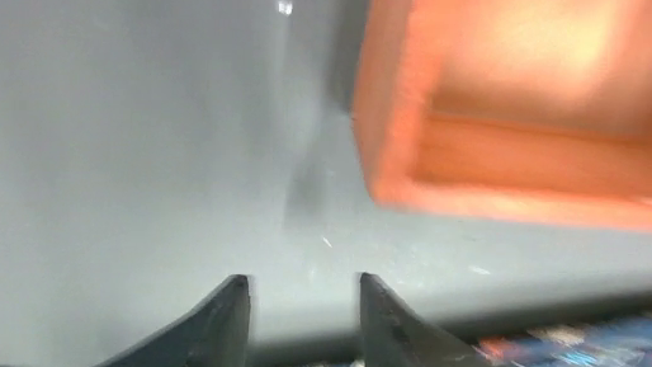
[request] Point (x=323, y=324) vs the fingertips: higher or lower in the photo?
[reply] In the photo, point (x=323, y=324) appears lower than the fingertips.
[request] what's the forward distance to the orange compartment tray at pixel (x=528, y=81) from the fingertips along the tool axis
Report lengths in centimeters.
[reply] To be level with the orange compartment tray at pixel (x=528, y=81), the gripper must still advance 4.3 centimeters.
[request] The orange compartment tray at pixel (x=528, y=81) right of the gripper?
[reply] yes
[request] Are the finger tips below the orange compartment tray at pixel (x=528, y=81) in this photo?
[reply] Yes.
